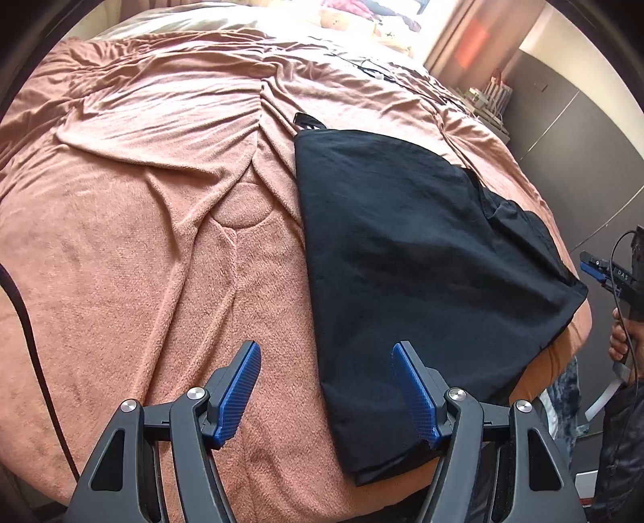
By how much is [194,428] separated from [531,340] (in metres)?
0.29

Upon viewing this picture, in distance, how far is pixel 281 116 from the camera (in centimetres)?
27.1

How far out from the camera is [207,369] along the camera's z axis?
126 millimetres

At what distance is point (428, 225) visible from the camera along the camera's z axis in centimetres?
19.6

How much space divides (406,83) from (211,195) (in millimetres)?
664

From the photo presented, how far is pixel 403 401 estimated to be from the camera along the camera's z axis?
0.13 m

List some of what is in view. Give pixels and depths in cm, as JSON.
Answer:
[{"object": "black pants", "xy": [410, 257], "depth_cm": 17.5}, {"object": "brown blanket", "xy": [141, 241], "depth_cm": 14.8}]

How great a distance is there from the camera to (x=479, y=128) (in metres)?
0.48

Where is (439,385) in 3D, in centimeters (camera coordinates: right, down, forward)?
(4.3, 3.9, 7.9)

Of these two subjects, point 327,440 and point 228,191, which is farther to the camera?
point 228,191

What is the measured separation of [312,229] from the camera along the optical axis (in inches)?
6.58

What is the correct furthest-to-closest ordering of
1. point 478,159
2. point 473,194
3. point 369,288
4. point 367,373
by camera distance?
point 478,159 → point 473,194 → point 369,288 → point 367,373

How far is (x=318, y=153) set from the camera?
20.8 centimetres

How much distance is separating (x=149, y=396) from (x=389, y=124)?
1.556 feet

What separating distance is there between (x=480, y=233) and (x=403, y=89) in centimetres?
45.0

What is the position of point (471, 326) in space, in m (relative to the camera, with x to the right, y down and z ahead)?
(0.120, 0.038, 0.172)

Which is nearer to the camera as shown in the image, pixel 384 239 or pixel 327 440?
pixel 327 440

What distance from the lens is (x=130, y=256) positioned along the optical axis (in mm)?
141
